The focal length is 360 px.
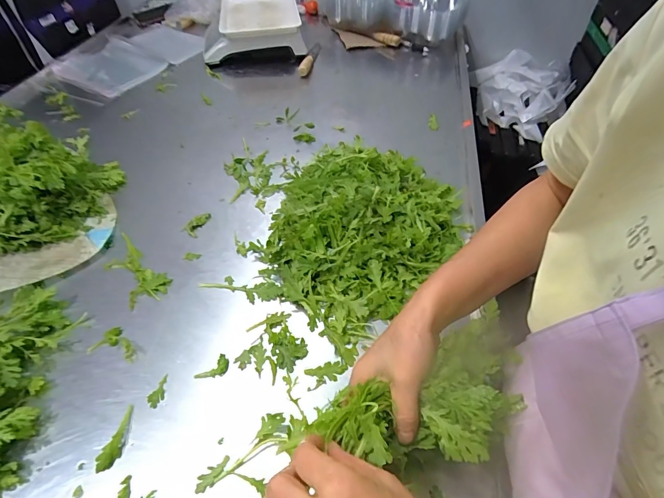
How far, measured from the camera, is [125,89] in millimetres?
848

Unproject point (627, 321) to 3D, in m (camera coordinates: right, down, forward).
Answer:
(0.147, 0.036, 0.181)

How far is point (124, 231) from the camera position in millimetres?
583

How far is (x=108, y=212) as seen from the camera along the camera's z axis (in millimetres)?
609

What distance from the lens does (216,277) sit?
1.750 feet

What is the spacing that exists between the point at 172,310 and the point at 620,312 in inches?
19.05

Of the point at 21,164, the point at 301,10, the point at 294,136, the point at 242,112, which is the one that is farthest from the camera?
the point at 301,10

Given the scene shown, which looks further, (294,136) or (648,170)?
(294,136)

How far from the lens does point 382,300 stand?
482 millimetres

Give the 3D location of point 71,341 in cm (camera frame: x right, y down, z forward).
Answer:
(-33.4, 11.9, 46.7)

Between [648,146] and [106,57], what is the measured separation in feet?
3.597

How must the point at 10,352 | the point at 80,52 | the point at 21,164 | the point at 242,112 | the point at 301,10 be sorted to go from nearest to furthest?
1. the point at 10,352
2. the point at 21,164
3. the point at 242,112
4. the point at 80,52
5. the point at 301,10

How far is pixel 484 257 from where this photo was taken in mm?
352

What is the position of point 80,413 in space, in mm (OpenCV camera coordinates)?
(-284, 186, 412)

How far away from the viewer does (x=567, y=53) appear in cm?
146.9

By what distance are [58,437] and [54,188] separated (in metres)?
0.351

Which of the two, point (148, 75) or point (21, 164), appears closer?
point (21, 164)

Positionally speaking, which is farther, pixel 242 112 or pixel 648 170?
pixel 242 112

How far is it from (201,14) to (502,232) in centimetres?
108.4

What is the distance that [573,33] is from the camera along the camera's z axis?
4.772 ft

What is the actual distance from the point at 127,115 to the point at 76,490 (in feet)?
2.315

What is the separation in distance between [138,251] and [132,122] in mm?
368

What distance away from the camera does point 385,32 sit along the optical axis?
1020 mm
